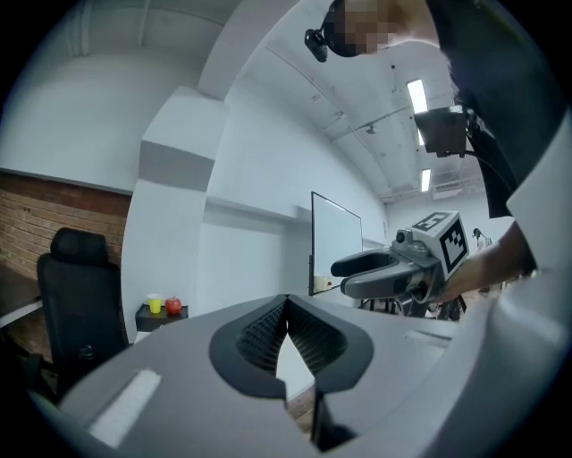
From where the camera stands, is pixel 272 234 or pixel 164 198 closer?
pixel 164 198

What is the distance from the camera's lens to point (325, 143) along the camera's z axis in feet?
6.370

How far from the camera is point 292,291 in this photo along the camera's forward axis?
1.259 m

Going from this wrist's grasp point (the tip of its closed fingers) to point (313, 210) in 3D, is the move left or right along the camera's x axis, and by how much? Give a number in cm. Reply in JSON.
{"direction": "right", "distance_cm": 23.3}

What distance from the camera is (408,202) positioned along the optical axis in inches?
149.70

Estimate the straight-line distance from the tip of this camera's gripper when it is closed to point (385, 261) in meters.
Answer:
0.173

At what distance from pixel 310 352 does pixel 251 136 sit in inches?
53.23

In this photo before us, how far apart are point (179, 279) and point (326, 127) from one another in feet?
8.486

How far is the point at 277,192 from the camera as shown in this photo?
3.698ft

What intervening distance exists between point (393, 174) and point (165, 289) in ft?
15.761

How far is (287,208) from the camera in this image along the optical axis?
117.5cm

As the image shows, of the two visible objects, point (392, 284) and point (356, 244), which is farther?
point (356, 244)

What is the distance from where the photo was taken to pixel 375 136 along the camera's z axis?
2.043m

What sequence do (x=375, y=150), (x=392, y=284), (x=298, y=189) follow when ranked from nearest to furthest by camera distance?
(x=392, y=284) < (x=298, y=189) < (x=375, y=150)

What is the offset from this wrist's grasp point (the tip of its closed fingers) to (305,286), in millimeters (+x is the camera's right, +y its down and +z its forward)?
(199, 573, 1265)

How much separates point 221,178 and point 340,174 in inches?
75.98

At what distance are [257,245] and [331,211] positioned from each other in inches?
32.29

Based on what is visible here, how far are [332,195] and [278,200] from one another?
98.5cm

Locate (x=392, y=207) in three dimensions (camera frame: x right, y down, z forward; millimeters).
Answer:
(3999, -771, 4256)

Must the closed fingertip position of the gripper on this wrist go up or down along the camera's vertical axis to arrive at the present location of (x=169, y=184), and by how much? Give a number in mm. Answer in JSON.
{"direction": "up", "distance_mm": 295}

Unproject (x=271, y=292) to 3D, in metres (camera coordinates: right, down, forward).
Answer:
(-0.128, 0.562, 1.105)

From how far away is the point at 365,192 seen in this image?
2.881m

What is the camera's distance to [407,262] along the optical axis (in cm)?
13.9

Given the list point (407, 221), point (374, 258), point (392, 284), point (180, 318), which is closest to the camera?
point (392, 284)

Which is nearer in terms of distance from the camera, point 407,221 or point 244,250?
point 244,250

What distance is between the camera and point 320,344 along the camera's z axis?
64 millimetres

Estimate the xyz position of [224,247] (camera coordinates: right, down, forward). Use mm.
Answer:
(-440, 135, 916)
